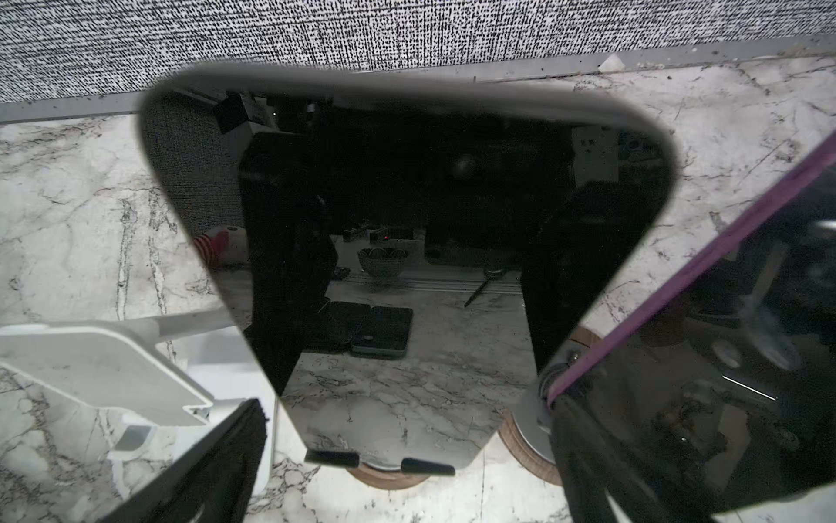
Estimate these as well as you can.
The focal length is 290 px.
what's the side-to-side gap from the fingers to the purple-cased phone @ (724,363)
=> right: 100 mm
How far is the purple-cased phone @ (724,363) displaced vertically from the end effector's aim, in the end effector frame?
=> up: 18 mm
